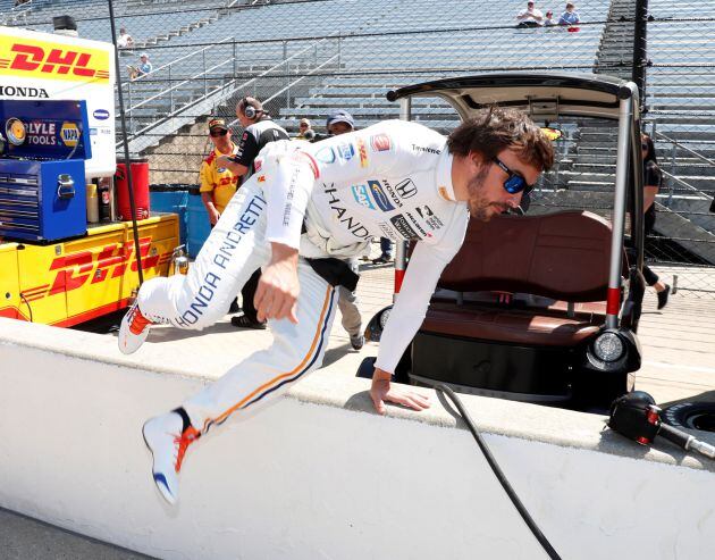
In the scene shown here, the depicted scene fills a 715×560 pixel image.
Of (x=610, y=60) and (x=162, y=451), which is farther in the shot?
(x=610, y=60)

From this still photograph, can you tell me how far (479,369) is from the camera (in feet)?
11.1

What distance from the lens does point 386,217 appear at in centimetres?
240

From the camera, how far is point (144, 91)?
1589cm

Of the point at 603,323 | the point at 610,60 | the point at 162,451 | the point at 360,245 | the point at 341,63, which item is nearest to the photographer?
the point at 162,451

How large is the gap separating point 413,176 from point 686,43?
468 inches

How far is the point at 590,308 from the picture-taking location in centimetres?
373

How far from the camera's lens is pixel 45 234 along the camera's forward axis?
5.05 m

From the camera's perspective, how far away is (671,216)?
8.99 m

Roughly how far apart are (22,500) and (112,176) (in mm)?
3660

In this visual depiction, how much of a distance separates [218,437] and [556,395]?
1.63 m

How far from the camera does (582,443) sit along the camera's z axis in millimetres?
2080

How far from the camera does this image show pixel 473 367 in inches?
134

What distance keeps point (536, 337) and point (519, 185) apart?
127 cm

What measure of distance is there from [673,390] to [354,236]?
10.2 ft

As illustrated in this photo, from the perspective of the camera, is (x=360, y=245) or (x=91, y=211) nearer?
(x=360, y=245)

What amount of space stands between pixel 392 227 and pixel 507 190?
0.45m

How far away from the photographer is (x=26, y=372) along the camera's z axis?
9.50ft

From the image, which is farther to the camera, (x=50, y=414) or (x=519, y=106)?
(x=519, y=106)

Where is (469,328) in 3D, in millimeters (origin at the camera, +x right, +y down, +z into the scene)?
(545, 238, 3379)

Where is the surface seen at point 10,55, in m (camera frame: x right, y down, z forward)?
(-2.74, -1.77, 5.47)

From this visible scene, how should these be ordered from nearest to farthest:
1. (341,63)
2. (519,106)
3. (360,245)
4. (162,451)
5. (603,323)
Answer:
(162,451), (360,245), (603,323), (519,106), (341,63)

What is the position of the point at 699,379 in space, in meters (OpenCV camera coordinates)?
(2.38, 0.70, 4.82)
